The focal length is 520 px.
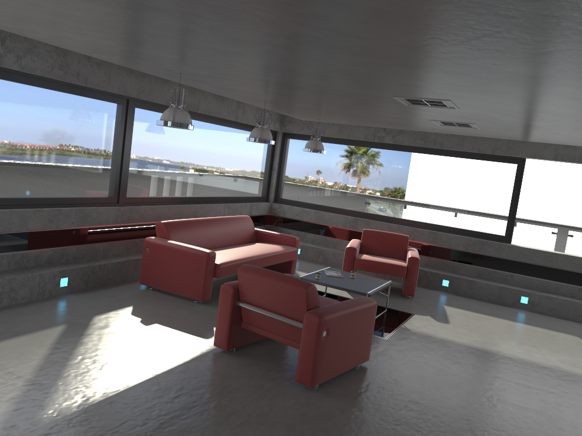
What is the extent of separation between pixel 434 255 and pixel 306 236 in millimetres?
2564

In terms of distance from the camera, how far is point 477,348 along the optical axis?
20.3 ft

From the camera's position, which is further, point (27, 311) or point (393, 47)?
point (27, 311)

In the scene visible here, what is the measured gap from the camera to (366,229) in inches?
361

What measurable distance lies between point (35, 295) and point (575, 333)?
23.3 feet

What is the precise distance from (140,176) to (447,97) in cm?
466

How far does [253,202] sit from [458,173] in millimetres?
3947

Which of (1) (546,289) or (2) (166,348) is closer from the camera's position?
(2) (166,348)

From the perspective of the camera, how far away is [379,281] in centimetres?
719

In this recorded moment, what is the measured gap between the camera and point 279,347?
210 inches

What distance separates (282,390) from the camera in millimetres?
4355

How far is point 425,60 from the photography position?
3344 millimetres

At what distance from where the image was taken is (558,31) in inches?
94.4

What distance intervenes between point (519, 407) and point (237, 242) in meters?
4.83

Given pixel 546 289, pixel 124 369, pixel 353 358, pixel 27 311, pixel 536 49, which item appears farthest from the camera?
pixel 546 289

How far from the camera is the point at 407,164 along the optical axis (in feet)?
32.4

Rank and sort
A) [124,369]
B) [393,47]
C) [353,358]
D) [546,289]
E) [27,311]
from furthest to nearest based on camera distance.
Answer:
[546,289], [27,311], [353,358], [124,369], [393,47]

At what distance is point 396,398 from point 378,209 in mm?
5965

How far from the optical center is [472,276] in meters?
9.17

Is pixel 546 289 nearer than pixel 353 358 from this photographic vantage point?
No

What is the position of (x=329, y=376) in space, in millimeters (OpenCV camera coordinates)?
(334, 1384, 4568)

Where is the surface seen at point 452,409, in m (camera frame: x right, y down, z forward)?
(1.36, 1.62, 4.42)

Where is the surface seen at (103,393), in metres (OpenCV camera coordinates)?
(-1.39, 1.31, 3.91)
